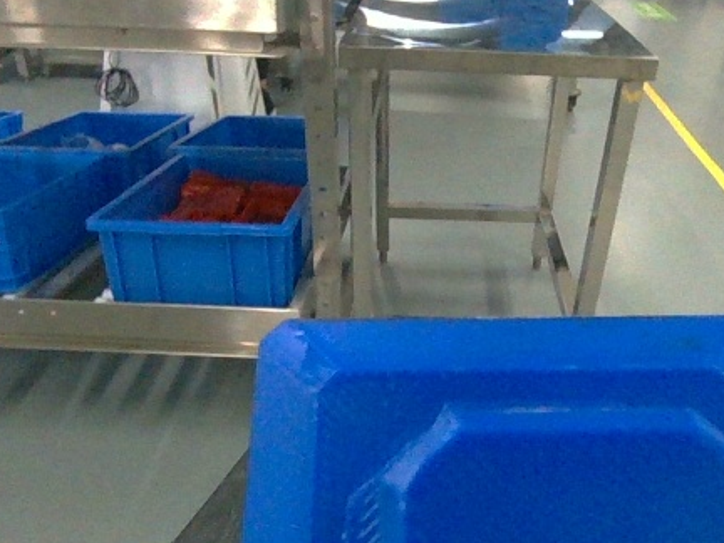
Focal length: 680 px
point <533, 302> distance from lens: 1.89 meters
line length point <79, 25> to point <533, 302>: 1.34 meters
depth to point <79, 324>: 1.27 meters
depth of point <79, 25>: 0.97 meters
point <584, 279> depth estimate: 1.36 meters
estimated depth of point <263, 304>: 1.25 meters
point <584, 279> / point <721, 508> distance: 1.37 meters
camera-to-point <721, 508> distance: 0.06 meters
